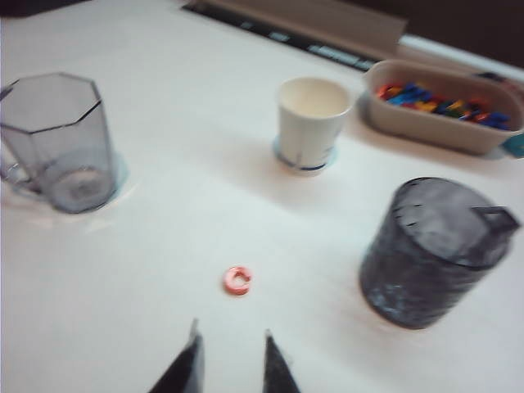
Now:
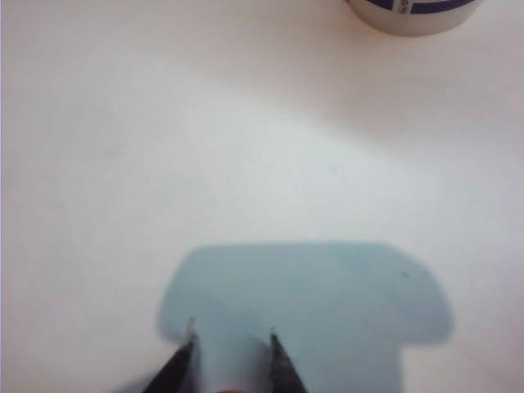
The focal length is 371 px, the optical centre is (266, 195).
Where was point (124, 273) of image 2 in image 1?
[201, 245]
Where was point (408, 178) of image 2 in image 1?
[296, 223]
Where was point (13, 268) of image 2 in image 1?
[158, 241]
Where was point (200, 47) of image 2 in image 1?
[225, 176]
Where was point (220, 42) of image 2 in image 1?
[233, 175]
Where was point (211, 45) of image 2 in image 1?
[230, 176]
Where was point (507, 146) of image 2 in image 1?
[326, 217]
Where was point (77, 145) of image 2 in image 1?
[179, 204]
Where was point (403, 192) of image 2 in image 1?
[294, 227]
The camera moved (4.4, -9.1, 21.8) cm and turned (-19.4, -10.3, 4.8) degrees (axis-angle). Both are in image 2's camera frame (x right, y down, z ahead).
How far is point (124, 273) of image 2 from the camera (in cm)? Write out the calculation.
Same point in image 1: (201, 245)
Lens distortion: small
Corrected for the turn = (201, 245) rotated by (19.4, 10.3, -4.8) degrees = (268, 120)
Disparity in y = 120 - 273 = -153 px
Pixels from centre = 120 - 195 = -75 px
Depth = (focal length * move down - pixels from centre * move ahead) / disparity = (371 * (-9.1) - (-75) * 21.8) / (-153) = (-3376.1 - (-1635)) / (-153) = -1741.1 / (-153) = 11.4 cm
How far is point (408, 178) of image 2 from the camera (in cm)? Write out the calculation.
Same point in image 1: (296, 223)
Lens distortion: small
Corrected for the turn = (296, 223) rotated by (19.4, 10.3, -4.8) degrees = (365, 88)
Disparity in y = 88 - 178 = -90 px
Pixels from centre = 88 - 195 = -107 px
Depth = (focal length * move down - pixels from centre * move ahead) / disparity = (371 * (-9.1) - (-107) * 21.8) / (-90) = (-3376.1 - (-2332.6)) / (-90) = -1043.5 / (-90) = 11.6 cm
